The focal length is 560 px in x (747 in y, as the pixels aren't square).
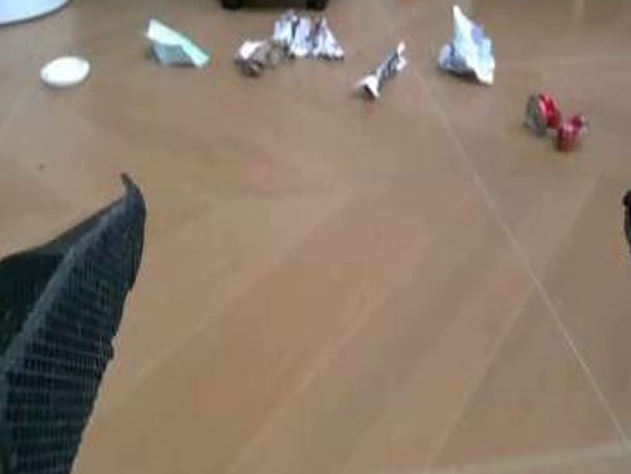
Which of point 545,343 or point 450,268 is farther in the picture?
point 450,268

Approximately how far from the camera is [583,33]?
1345 mm

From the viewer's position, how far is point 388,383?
1.950ft

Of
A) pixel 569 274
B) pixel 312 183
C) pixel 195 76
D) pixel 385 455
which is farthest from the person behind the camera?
pixel 195 76

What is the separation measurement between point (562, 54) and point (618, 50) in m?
0.14

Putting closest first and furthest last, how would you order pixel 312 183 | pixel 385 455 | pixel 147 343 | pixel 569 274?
pixel 385 455 → pixel 147 343 → pixel 569 274 → pixel 312 183

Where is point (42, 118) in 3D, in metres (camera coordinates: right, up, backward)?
(-0.512, 0.168, -1.034)

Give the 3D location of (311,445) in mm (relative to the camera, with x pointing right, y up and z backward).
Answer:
(-4, -150, -541)

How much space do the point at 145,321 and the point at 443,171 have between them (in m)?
0.49

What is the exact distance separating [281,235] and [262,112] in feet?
1.05

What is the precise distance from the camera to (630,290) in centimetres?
69.4

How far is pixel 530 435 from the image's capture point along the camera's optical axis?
1.793 ft

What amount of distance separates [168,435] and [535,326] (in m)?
0.42

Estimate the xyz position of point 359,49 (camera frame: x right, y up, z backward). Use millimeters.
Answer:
(100, 325, -1262)

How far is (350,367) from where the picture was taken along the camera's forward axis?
60.7 centimetres

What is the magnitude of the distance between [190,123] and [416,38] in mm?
591

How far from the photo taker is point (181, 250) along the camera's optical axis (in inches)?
29.67

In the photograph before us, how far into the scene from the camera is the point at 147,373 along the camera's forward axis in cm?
60.4

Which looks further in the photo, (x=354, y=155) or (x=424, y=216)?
(x=354, y=155)

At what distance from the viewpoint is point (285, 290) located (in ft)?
2.29

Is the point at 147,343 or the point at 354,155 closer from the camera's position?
the point at 147,343

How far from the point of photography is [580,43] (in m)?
1.29

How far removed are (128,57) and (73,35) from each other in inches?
8.62
